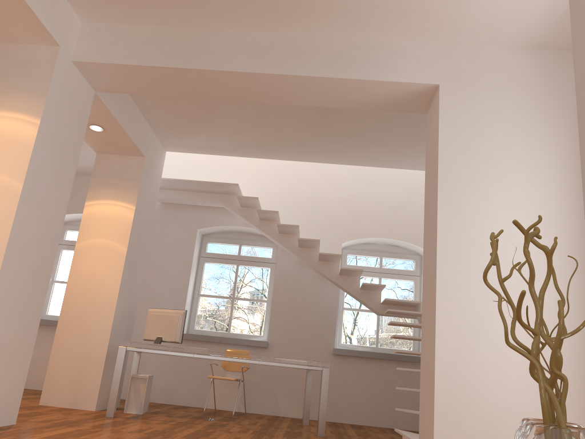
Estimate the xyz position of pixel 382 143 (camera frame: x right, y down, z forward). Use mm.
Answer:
(1103, -935, 6209)

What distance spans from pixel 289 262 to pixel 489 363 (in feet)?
14.9

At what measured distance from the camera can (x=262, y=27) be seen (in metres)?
4.33

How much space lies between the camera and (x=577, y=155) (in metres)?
3.95

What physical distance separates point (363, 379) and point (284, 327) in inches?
53.6

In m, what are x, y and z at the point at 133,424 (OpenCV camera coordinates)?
(-1.48, 1.91, 4.72)

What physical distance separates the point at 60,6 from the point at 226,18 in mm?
1353

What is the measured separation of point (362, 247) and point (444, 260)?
14.6ft

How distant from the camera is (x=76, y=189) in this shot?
8.33 meters

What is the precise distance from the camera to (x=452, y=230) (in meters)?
3.82

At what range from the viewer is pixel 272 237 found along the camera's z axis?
7260 millimetres

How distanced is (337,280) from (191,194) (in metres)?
2.49

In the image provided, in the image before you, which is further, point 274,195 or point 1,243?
point 274,195

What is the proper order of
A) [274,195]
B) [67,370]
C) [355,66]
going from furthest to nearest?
[274,195], [67,370], [355,66]

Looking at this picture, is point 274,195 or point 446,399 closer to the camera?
point 446,399

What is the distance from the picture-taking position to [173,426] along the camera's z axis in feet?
16.1

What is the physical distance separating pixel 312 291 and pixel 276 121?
2880mm

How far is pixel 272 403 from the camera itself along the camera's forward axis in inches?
285

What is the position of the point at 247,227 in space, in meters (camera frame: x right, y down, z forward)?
(-0.72, 0.13, 8.04)

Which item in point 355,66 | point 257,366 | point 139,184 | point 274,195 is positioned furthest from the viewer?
point 274,195

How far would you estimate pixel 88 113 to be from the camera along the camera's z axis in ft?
15.7

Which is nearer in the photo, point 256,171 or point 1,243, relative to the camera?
point 1,243

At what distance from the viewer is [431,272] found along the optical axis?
3.91 metres
